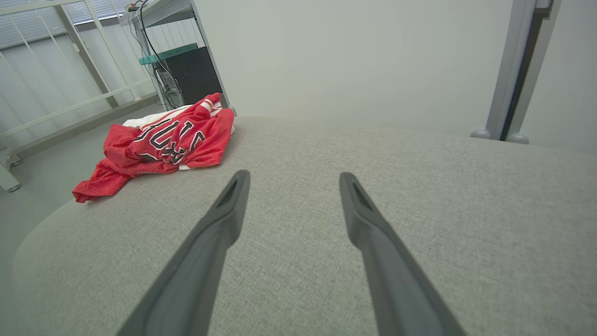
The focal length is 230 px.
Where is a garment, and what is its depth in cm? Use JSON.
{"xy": [163, 144], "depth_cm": 34.3}
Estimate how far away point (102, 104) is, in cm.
238.3
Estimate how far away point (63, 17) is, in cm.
191.5
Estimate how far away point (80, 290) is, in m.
0.220
